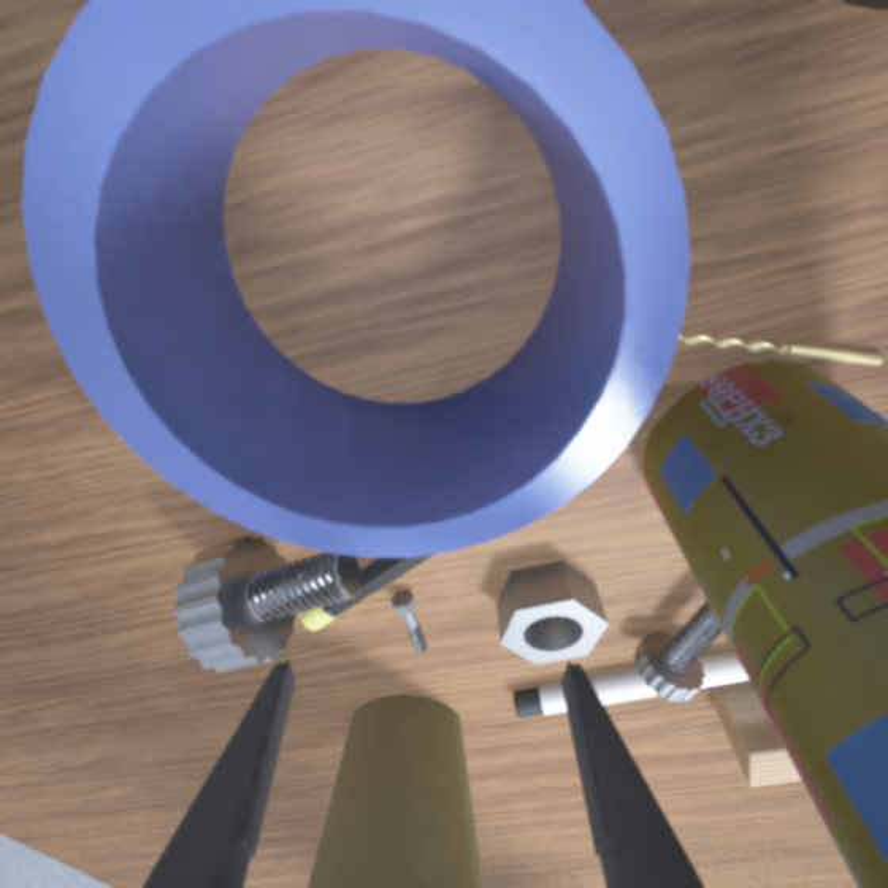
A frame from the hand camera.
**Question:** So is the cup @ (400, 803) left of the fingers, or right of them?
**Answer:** Left

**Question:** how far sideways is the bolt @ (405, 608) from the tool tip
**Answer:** 1.0 centimeters left

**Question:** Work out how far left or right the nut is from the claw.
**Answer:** 3.8 centimeters right

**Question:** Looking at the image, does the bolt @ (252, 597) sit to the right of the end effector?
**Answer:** No

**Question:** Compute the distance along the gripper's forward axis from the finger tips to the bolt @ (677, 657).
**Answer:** 3.4 centimeters

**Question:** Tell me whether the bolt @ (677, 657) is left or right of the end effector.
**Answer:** Right

